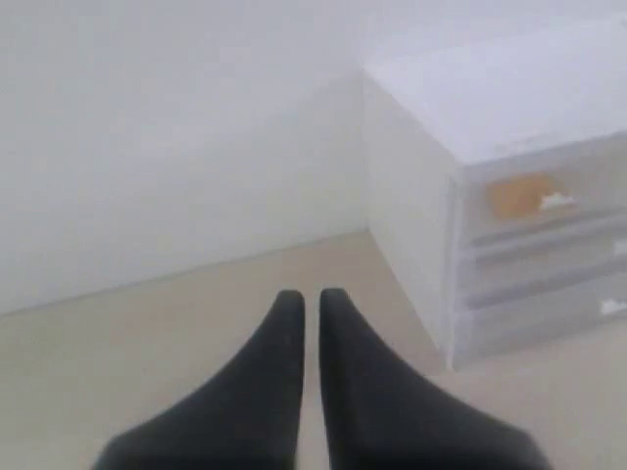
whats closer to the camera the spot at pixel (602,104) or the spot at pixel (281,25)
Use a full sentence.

Between the spot at pixel (602,104) and the spot at pixel (281,25), the one more in the foreground is the spot at pixel (602,104).

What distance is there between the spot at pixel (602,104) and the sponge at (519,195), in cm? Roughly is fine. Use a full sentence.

Taking depth into account, the spot at pixel (602,104) and the sponge at (519,195) are 12 cm apart.

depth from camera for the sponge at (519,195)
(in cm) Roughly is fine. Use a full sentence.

Seen from the camera, the sponge at (519,195) lies at a depth of 42 cm.

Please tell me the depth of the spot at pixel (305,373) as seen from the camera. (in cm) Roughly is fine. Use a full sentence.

In camera coordinates, the spot at pixel (305,373) has a depth of 9 cm.

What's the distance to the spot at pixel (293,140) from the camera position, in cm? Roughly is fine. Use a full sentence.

From the lens, the spot at pixel (293,140) is about 60 cm away.

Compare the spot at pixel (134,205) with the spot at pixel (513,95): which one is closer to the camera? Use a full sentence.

Of the spot at pixel (134,205) and the spot at pixel (513,95), the camera is closer to the spot at pixel (513,95).

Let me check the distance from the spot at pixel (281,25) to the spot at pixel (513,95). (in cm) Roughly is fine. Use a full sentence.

The distance separating the spot at pixel (281,25) and the spot at pixel (513,95) is roughly 25 cm.

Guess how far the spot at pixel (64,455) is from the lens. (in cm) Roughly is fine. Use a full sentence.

Measured from the camera, the spot at pixel (64,455) is 47 cm away.

